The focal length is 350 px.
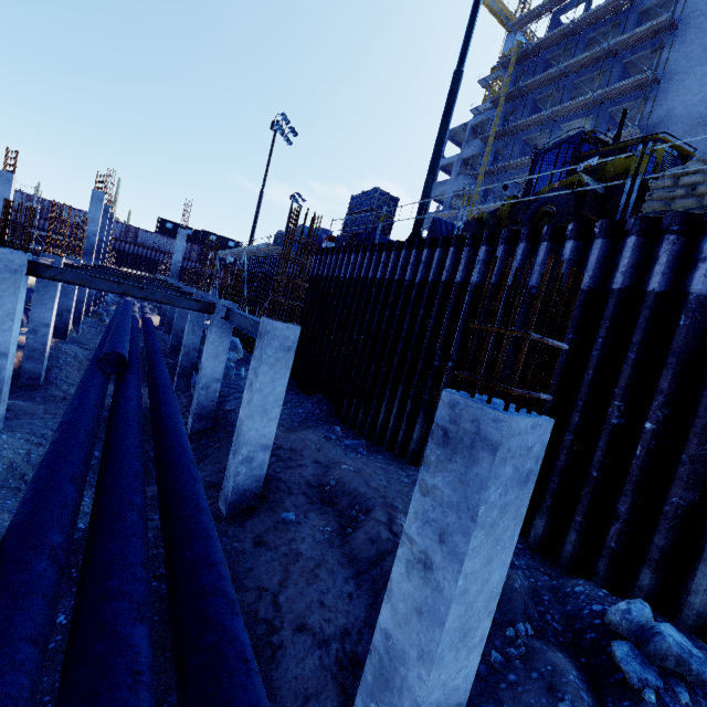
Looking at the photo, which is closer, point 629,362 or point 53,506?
point 53,506

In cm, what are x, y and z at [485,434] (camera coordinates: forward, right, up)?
(249, 93, -57)

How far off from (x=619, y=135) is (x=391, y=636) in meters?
12.7

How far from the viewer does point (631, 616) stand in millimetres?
4172

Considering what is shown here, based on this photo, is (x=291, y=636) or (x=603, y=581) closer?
(x=291, y=636)

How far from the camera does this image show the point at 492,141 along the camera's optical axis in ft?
120

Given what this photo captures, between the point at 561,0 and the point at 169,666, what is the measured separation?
53.6m

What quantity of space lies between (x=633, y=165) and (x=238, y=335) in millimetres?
22971

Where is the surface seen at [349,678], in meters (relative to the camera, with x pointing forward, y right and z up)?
(4.10, -0.04, -3.77)

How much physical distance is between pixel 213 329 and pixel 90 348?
10.7 meters

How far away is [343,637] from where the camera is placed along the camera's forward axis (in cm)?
452

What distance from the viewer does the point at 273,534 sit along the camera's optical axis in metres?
6.35

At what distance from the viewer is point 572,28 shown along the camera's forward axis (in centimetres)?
3266

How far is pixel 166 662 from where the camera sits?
4.39m

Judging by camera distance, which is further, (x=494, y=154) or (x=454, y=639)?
(x=494, y=154)

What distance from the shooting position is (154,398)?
373 inches

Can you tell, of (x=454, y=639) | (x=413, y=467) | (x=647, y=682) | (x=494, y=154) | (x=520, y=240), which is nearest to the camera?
(x=454, y=639)

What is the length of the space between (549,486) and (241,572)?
541 centimetres

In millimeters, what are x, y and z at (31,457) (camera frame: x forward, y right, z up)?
(8547, -7786, -2524)

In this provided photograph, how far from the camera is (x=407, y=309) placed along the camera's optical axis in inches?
412

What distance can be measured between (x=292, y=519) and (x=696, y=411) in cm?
651

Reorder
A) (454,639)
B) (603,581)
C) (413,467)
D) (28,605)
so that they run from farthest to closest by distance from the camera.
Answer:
(413,467)
(603,581)
(28,605)
(454,639)

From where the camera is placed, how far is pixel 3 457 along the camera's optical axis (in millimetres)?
8008
